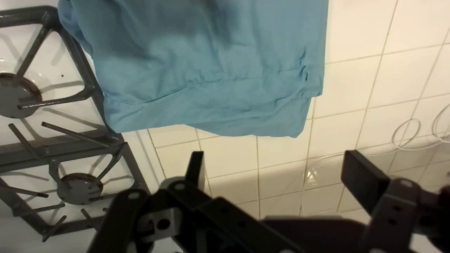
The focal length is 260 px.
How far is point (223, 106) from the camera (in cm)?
39.7
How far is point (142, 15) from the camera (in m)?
0.294
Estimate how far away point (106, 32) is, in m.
0.282
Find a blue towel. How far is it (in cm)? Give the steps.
Pixel: (208, 64)
Opposite edges: (95, 68), (323, 68)
Apparent size = 323 - 95 = 228 px
Physical size ≈ 31.4 cm
Distance from the camera = focal length × physical size / apparent size = 260 × 31.4 / 228 = 35.8 cm
